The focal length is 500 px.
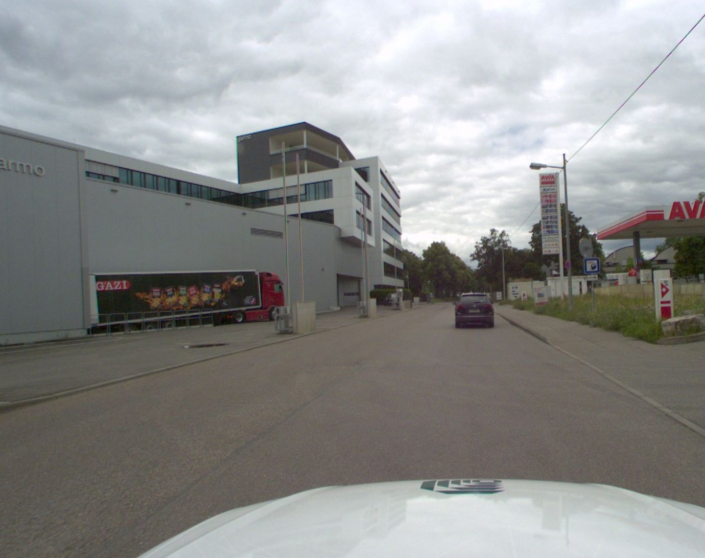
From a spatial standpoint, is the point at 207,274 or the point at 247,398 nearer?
the point at 247,398

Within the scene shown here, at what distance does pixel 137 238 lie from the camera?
123 feet

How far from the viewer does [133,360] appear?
14.5 m

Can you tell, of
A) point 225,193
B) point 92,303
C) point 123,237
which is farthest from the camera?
point 225,193

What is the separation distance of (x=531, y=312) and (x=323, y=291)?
88.3 feet

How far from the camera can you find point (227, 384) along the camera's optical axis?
935 cm

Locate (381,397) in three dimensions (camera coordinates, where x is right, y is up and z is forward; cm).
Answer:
(48, -174, 738)

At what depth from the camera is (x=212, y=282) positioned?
36996 mm

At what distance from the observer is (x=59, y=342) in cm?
2689

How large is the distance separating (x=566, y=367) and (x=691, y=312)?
19.1 ft

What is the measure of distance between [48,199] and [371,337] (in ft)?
60.0

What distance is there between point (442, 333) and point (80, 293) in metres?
19.2

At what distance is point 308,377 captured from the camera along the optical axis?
383 inches

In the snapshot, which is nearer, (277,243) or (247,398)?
(247,398)

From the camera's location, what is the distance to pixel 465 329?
2126cm

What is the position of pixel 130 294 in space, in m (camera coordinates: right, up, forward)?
(-12.42, -0.92, 32.15)

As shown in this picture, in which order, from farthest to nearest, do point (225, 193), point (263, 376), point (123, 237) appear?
point (225, 193), point (123, 237), point (263, 376)

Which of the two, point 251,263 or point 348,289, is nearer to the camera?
point 251,263

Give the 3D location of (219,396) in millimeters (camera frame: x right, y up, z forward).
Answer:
(-1970, -1815, 8269)

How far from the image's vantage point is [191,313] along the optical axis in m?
35.4

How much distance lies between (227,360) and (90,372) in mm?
2795

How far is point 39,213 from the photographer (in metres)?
27.1

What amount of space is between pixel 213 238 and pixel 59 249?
603 inches
